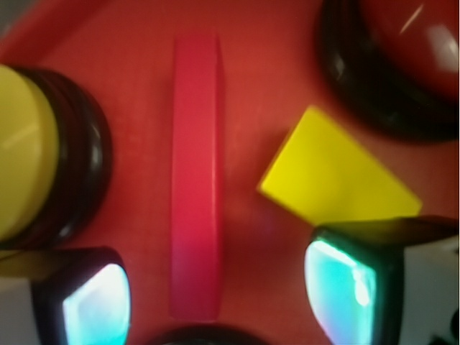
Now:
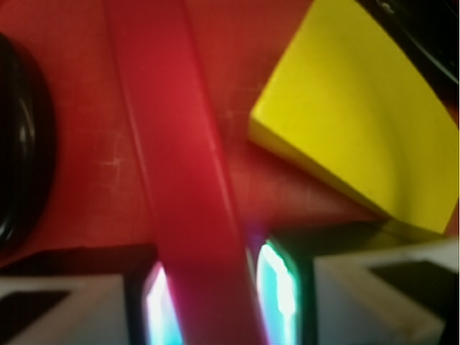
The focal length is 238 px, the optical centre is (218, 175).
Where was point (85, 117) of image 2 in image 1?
[133, 149]
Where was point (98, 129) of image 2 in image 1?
[141, 158]
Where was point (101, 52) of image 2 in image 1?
[143, 104]
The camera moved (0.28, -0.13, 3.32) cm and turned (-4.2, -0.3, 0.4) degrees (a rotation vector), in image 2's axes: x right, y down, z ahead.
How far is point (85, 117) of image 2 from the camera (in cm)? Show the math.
Same point in image 1: (133, 149)
Lens distortion: small
Without the rotation = (133, 149) rotated by (4.2, 0.3, -0.4) degrees = (133, 132)
Shift in x = 133 − 85 = 48 px
Pixels from centre = 133 − 218 = -85 px
Depth = (focal length × move right − pixels from centre × move ahead) ÷ shift = (238 × 0.28 − (-85) × 3.32) ÷ 48 = (66.64 − (-282.2)) ÷ 48 = 348.84 ÷ 48 = 7.3 cm
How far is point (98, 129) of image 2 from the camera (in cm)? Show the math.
Same point in image 1: (141, 158)
Lens distortion: small
Without the rotation = (141, 158) rotated by (4.2, 0.3, -0.4) degrees = (142, 141)
Shift in x = 142 − 98 = 44 px
Pixels from centre = 142 − 218 = -76 px
Depth = (focal length × move right − pixels from centre × move ahead) ÷ shift = (238 × 0.28 − (-76) × 3.32) ÷ 44 = (66.64 − (-252.32)) ÷ 44 = 318.96 ÷ 44 = 7.2 cm
